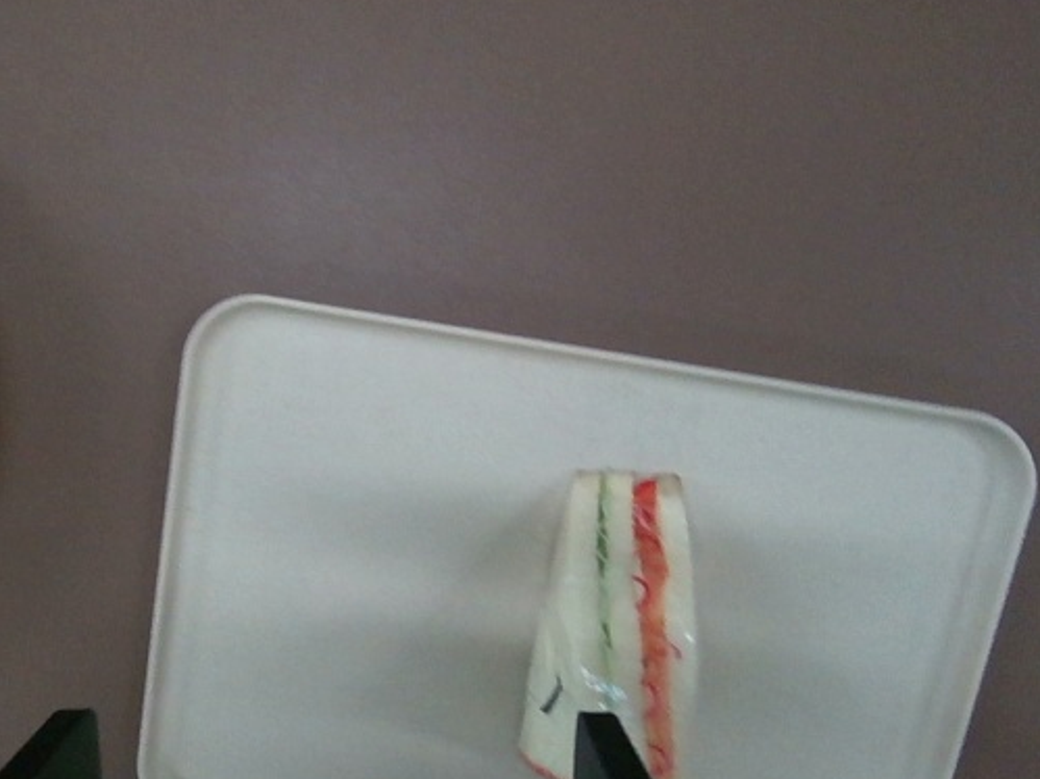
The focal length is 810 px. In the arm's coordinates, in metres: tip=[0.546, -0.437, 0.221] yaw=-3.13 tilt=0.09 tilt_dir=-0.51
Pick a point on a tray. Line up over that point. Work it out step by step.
Tray: pixel (372, 467)
Spot straight below the gripper: (411, 518)
Error right in the picture: about -0.019 m
Error up in the picture: about 0.024 m
Picture right, in the arm's axes = (cos(yaw), sin(yaw)) = (cos(-3.13), sin(-3.13)) = (-1.000, -0.012)
Picture up, in the arm's axes = (-sin(yaw), cos(yaw)) = (0.012, -1.000)
Move = error right * picture right + error up * picture up = -0.019 * (-1.000, -0.012) + 0.024 * (0.012, -1.000) = (0.019, -0.024) m
New position = tip + move = (0.546, -0.437) + (0.019, -0.024) = (0.565, -0.461) m
Length of the move = sqrt(0.019^2 + (-0.024)^2) = 0.031 m
Lined up before moving (within 0.02 m)? 0.031 >= 0.02, so no
